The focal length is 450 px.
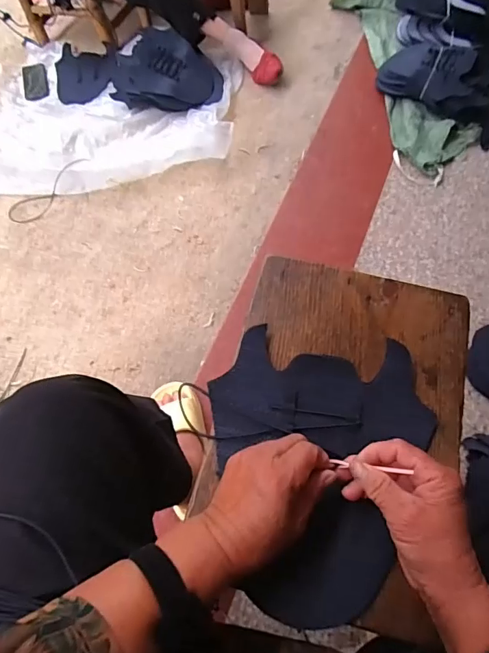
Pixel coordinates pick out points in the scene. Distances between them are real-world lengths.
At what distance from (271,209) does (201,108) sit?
1.360 feet

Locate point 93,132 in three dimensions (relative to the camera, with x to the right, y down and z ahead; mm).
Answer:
(-424, -545, 1251)

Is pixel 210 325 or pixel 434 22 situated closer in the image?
pixel 210 325

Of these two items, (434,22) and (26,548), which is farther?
(434,22)

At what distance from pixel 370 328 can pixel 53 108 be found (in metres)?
1.298

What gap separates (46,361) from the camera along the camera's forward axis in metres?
0.968

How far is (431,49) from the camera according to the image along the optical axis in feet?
3.857

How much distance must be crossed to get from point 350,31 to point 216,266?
3.087 ft

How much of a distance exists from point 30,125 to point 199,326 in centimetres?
83.8

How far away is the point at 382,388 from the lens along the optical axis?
17.01 inches

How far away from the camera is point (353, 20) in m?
1.401

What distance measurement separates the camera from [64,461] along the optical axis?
39.2 centimetres

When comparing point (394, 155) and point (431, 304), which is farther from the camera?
point (394, 155)

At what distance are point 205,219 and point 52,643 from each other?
0.948 m

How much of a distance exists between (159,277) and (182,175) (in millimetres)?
317

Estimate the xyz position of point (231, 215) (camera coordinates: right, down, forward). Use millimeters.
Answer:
(-31, -270, 1088)

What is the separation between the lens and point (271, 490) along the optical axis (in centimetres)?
33.5

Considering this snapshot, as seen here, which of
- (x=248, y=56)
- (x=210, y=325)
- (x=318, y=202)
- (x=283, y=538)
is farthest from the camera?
(x=248, y=56)

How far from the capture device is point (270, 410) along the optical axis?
43.1 centimetres

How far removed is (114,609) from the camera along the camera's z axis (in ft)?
0.944

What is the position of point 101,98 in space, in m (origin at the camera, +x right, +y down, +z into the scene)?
(-0.429, -0.684, 1.338)

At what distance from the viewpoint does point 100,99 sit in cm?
133.3

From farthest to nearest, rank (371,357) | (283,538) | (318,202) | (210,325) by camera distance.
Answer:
(318,202)
(210,325)
(371,357)
(283,538)
